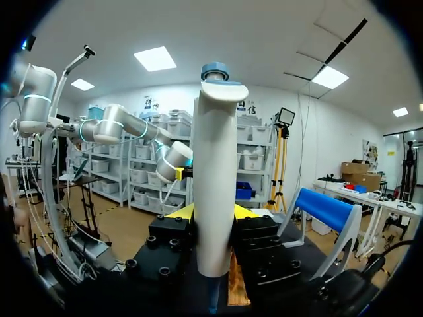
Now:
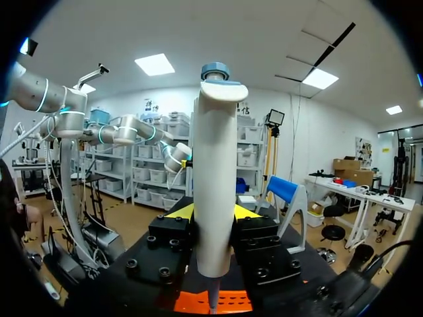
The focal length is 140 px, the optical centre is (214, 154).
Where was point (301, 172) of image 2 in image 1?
[309, 176]
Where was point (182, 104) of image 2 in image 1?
[184, 101]
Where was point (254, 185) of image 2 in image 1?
[260, 191]
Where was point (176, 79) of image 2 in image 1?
[178, 76]
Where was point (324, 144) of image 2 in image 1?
[332, 147]
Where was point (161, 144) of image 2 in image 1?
[156, 143]
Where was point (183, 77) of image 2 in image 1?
[185, 73]
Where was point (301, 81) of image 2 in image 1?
[310, 80]
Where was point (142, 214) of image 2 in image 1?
[139, 220]
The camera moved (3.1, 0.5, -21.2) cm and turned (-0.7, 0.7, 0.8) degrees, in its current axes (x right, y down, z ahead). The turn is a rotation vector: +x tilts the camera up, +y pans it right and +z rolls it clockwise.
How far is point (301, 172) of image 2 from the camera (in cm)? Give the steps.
Match in image 1: (309, 176)
Lens distortion: too large to triangulate
Depth ≈ 260.6 cm
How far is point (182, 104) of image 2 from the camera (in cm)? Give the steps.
Match in image 1: (184, 101)
Lens distortion: small
With the camera's turn undone = (184, 101) rotated by (0.7, -0.7, -0.8) degrees = (181, 99)
Parallax in y = 99 − 104 = -5 px, too small to triangulate
Depth ≈ 282.0 cm
